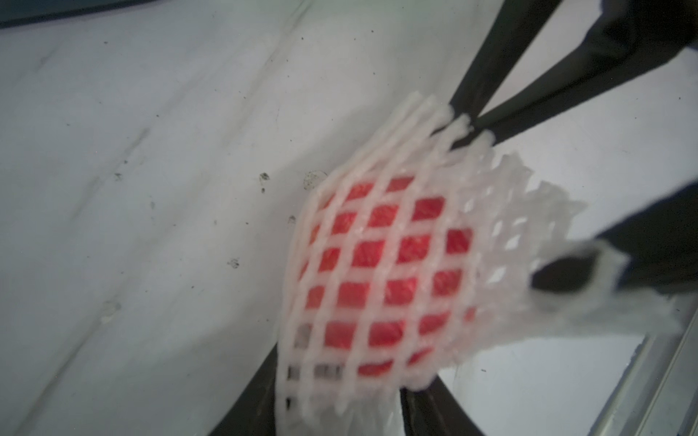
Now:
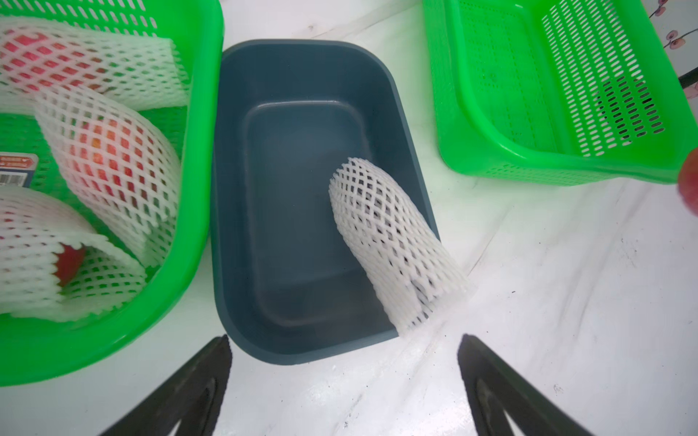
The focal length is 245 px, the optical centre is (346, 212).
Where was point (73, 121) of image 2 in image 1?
out of view
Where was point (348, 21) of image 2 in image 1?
out of view
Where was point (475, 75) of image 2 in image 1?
out of view
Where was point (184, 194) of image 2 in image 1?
out of view
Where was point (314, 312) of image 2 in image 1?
out of view
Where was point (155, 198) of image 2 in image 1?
out of view
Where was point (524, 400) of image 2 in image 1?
on the gripper
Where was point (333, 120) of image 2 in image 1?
out of view
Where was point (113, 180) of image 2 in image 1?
out of view
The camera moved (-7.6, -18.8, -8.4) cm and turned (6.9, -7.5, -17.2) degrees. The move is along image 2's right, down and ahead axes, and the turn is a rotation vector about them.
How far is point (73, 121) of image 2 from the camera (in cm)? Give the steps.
Same point in image 1: out of view, so can't triangulate
Depth by eye ≈ 16.6 cm
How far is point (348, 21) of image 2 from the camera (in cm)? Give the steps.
Same point in image 1: out of view, so can't triangulate
Depth by eye ≈ 32.4 cm
